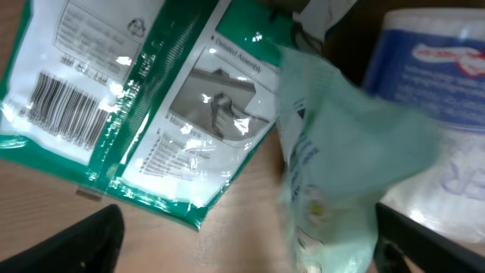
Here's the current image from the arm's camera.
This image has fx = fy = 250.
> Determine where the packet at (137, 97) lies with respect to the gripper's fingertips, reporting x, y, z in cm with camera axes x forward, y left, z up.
(3.0, 5.2, 5.4)
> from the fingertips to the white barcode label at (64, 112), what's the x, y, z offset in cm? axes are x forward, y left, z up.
(3.2, 9.1, 4.7)
